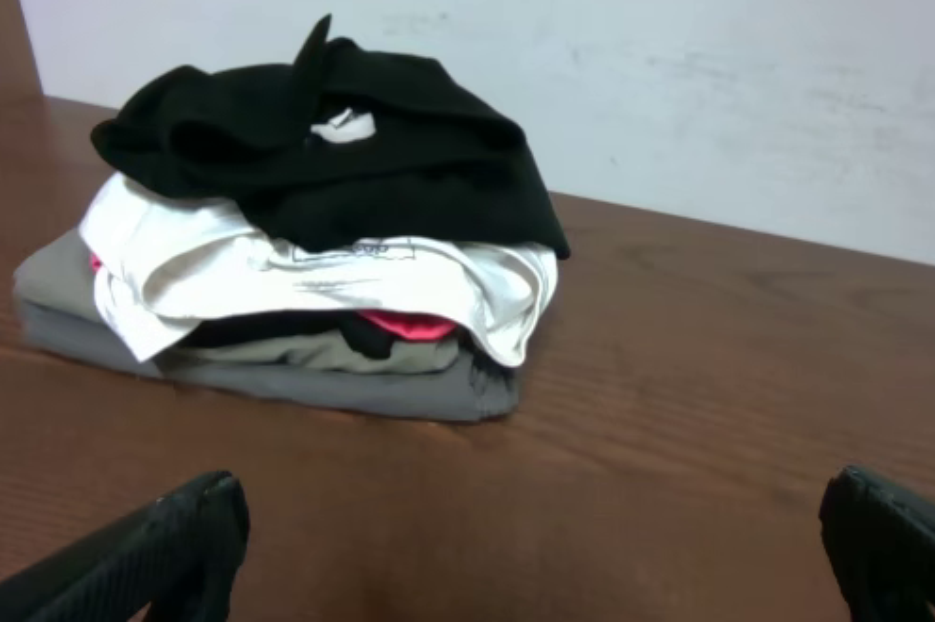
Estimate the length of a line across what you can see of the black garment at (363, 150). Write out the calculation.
Real span ≈ 22.2 cm
Endpoints: (164, 75), (559, 225)
Span in pixels = √((559 - 164)² + (225 - 75)²) = 423 px
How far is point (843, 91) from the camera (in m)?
0.550
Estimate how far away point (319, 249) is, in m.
0.281
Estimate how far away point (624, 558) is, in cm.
28.0
